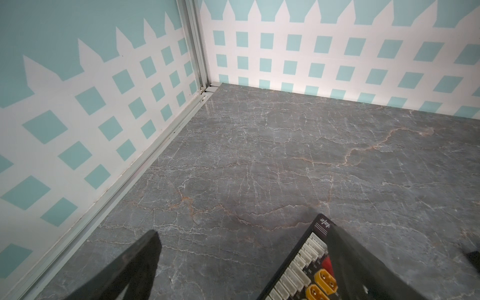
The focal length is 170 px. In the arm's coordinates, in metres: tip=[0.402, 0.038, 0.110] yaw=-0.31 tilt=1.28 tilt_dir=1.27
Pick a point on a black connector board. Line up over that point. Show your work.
Black connector board: pixel (298, 267)
Where the gripper would land: (247, 280)
Gap right in the image ~ 0.048 m
Gap up in the image ~ 0.005 m
Image right, in the arm's axes = (cos(yaw), sin(yaw)) = (cos(-0.31), sin(-0.31)) = (0.952, -0.305)
Image up, in the arm's axes = (-sin(yaw), cos(yaw)) = (0.305, 0.952)
Move = gap right * image right + gap up * image up = 0.048 * (0.952, -0.305) + 0.005 * (0.305, 0.952) = (0.047, -0.010) m
New position = tip + move = (0.402, 0.038) + (0.047, -0.010) = (0.449, 0.028) m
Distance to move = sqrt(0.047**2 + (-0.010)**2) = 0.048 m
Lined up already (within 0.02 m)? 0.048 >= 0.02, so no
